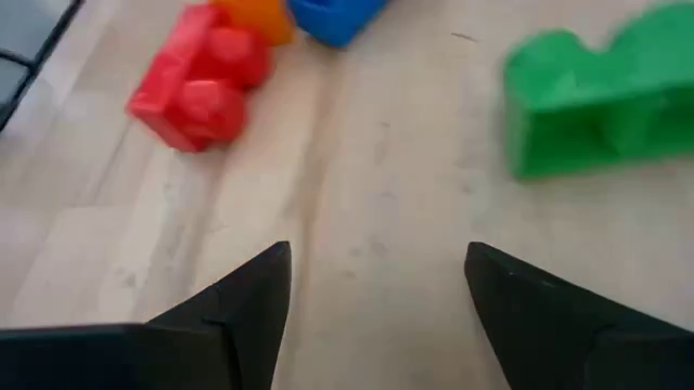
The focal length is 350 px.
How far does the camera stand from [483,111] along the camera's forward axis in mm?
129

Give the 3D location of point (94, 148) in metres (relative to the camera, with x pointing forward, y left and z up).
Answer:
(0.181, 0.132, 0.025)

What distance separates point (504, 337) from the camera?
3.36 inches

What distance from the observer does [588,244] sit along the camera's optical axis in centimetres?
10.0

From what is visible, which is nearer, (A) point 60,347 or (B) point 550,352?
(A) point 60,347

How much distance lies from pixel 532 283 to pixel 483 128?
6.7cm

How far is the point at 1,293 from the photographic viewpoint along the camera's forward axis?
153mm

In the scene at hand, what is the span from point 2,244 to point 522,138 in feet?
0.752

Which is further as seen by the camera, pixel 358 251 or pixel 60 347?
pixel 358 251

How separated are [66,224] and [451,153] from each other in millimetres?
174

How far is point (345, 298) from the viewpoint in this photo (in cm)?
11.2

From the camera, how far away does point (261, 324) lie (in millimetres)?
79

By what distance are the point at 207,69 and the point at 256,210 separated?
0.071 meters

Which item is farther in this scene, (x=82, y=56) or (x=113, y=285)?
(x=82, y=56)

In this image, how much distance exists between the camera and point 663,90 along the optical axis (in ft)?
0.289

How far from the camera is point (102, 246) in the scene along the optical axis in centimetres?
14.9

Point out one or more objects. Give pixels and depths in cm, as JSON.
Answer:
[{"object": "red brick", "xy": [195, 92], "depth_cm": 14.5}]

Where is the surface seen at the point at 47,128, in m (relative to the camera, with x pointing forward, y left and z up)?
(0.201, 0.174, 0.040)
